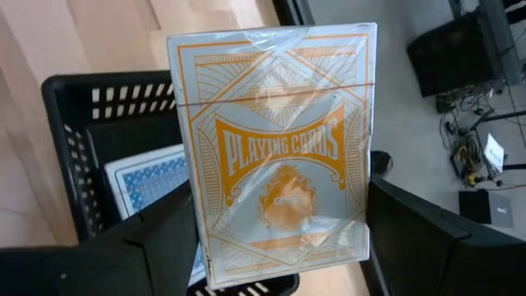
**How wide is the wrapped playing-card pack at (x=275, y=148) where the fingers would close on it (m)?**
Side to side, the width of the wrapped playing-card pack at (x=275, y=148) is about 0.065 m.

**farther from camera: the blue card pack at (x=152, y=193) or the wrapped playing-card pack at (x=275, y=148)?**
Out of the blue card pack at (x=152, y=193) and the wrapped playing-card pack at (x=275, y=148), the one further from the camera is the blue card pack.

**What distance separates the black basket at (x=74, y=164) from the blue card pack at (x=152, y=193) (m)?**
As the crow flies, the black basket at (x=74, y=164) to the blue card pack at (x=152, y=193) is 0.053 m.

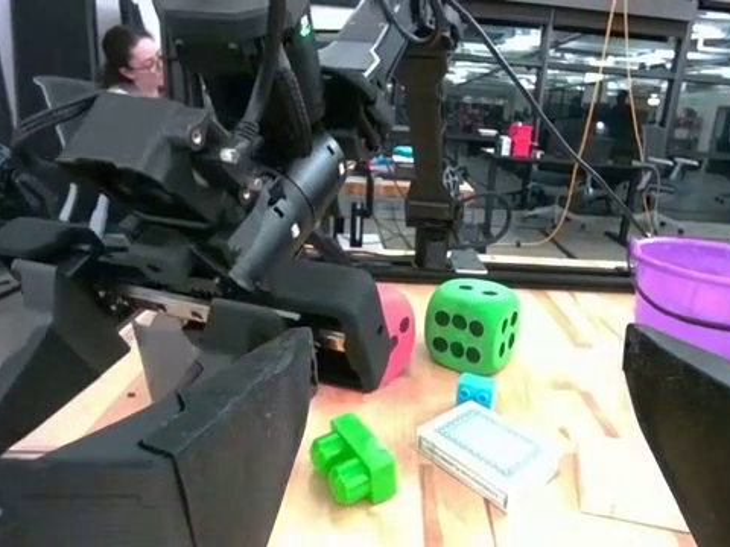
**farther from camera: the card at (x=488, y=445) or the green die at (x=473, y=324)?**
Out of the card at (x=488, y=445) and the green die at (x=473, y=324), the one further from the camera is the green die.

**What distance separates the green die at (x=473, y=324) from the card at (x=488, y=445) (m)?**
As the crow flies, the green die at (x=473, y=324) to the card at (x=488, y=445) is 0.141 m.

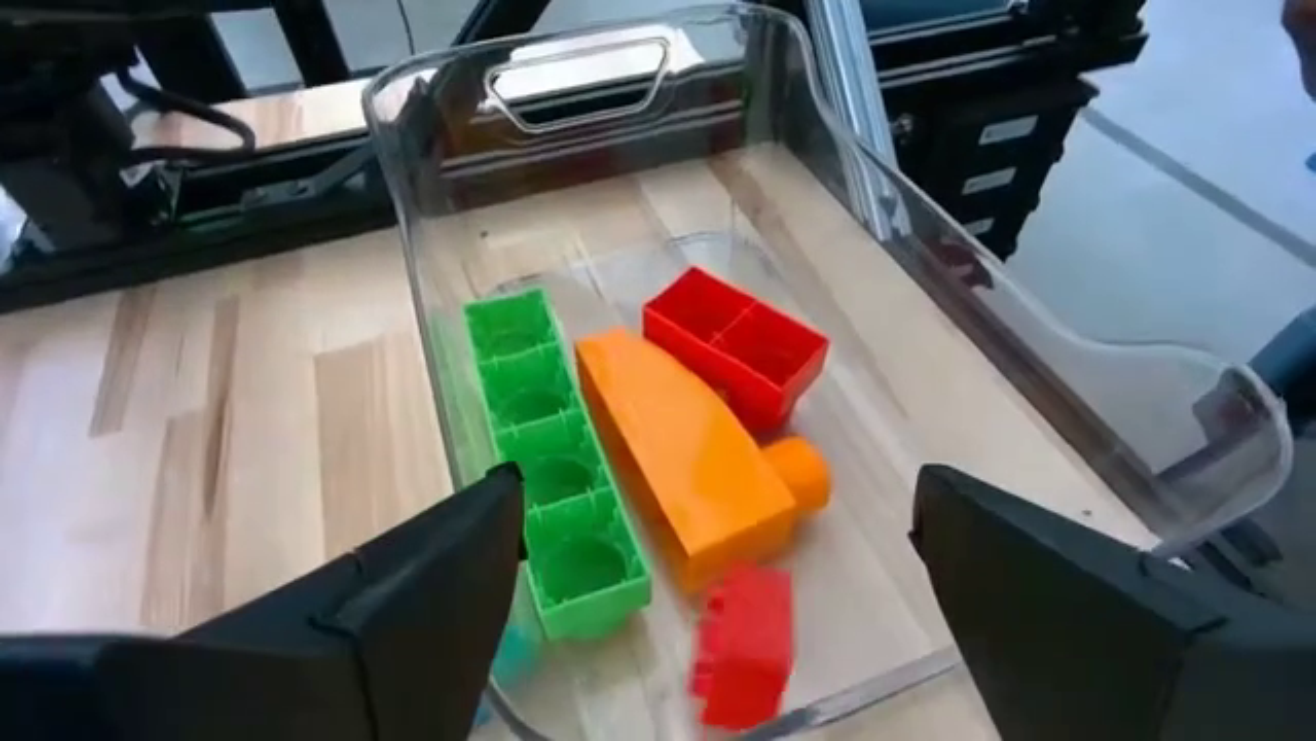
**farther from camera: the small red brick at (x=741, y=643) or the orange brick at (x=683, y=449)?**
Out of the small red brick at (x=741, y=643) and the orange brick at (x=683, y=449), the one further from the camera is the orange brick.

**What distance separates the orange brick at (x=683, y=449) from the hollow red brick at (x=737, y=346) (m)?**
As the crow flies, the orange brick at (x=683, y=449) to the hollow red brick at (x=737, y=346) is 0.048 m.

